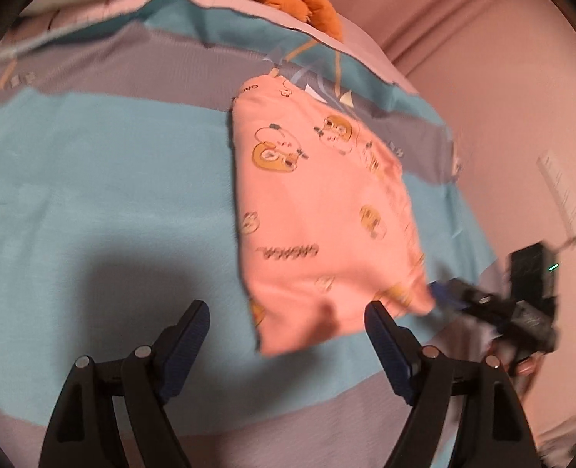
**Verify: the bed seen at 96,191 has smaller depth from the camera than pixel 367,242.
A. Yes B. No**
A. Yes

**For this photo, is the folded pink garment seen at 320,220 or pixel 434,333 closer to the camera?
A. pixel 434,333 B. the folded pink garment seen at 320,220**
B. the folded pink garment seen at 320,220

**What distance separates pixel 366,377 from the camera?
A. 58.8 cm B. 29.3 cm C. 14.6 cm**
C. 14.6 cm

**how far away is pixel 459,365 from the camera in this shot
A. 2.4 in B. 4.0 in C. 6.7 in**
A. 2.4 in

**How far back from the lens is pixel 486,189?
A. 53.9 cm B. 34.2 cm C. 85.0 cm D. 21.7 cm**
C. 85.0 cm

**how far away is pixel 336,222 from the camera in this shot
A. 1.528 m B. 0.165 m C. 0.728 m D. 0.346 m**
B. 0.165 m

